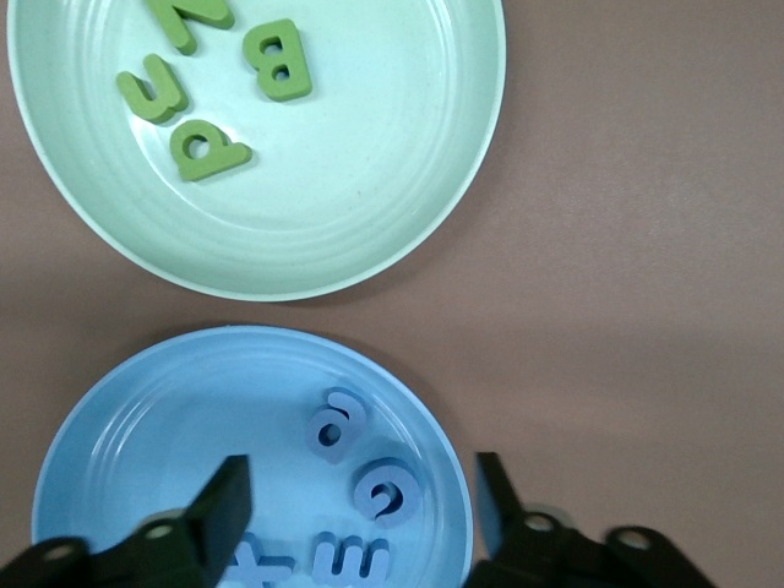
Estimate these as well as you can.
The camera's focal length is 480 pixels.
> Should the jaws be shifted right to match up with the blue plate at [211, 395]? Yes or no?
No.
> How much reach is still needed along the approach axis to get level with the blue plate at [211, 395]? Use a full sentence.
The axial distance from the jaws to the blue plate at [211, 395] is 67 mm.
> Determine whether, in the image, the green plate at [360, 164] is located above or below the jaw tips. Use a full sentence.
In the image, the green plate at [360, 164] is above the jaw tips.
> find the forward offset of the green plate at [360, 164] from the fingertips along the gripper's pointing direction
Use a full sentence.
The axial distance from the jaws to the green plate at [360, 164] is 72 mm.
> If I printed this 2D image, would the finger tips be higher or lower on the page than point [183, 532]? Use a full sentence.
In the 2D image, the finger tips appear higher than point [183, 532].
